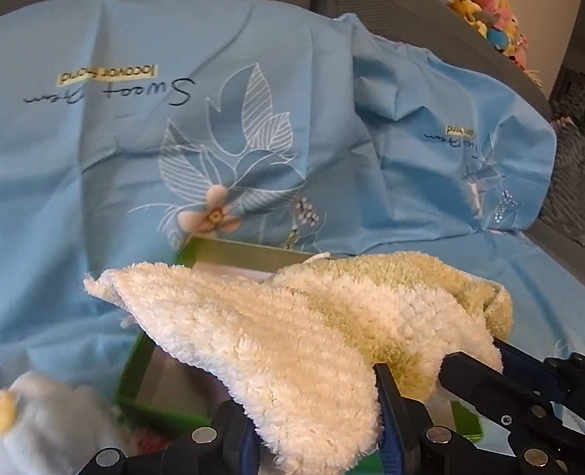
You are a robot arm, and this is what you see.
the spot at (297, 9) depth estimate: 14in.
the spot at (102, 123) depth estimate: 10in.
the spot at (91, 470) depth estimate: 2in.
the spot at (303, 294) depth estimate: 5in.
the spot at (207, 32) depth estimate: 12in.
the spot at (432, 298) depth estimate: 6in.
